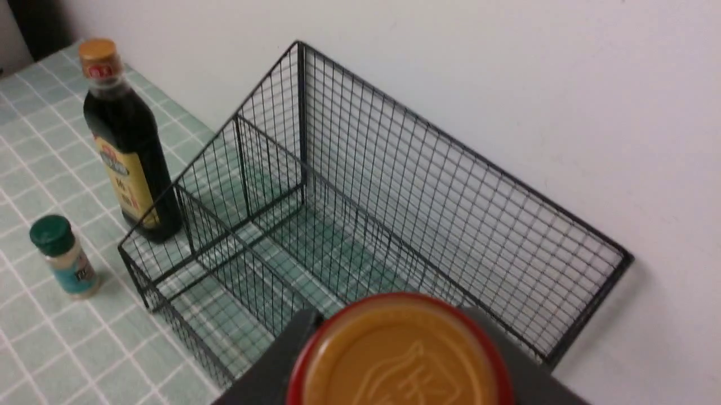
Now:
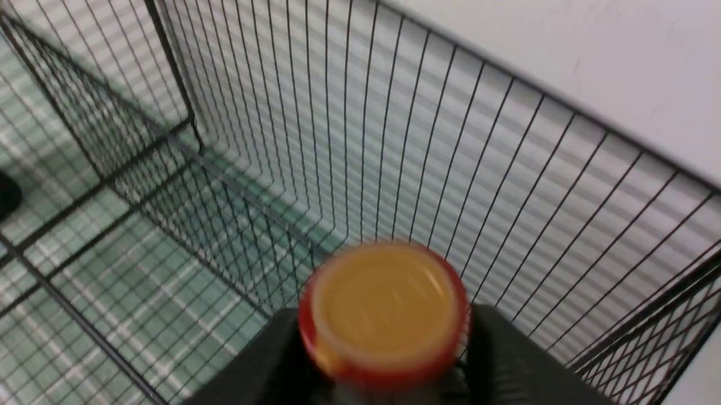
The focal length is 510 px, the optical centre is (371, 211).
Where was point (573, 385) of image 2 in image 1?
on the gripper
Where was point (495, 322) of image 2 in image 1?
on the gripper
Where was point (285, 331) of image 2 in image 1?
on the gripper
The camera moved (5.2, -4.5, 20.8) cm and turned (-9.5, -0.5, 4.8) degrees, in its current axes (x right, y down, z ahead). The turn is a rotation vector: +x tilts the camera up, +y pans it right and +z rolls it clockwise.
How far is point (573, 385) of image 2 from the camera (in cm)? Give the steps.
Same point in image 1: it moves with the camera, so can't triangulate
Depth: about 8.1 cm
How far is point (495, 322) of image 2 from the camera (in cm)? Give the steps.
Same point in image 1: it moves with the camera, so can't triangulate
Depth: about 10.3 cm
